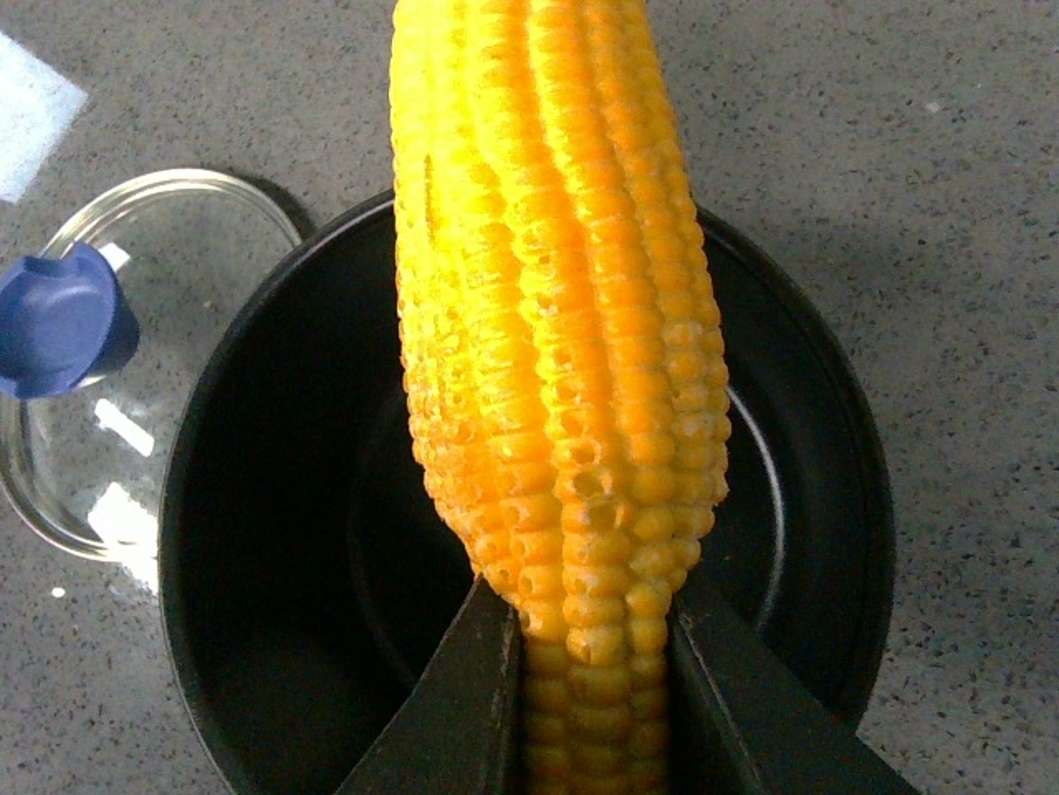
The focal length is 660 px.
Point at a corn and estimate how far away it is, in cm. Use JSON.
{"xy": [556, 332], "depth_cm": 8.0}
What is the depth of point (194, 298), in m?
0.282
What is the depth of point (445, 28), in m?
0.090
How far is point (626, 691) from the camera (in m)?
0.076
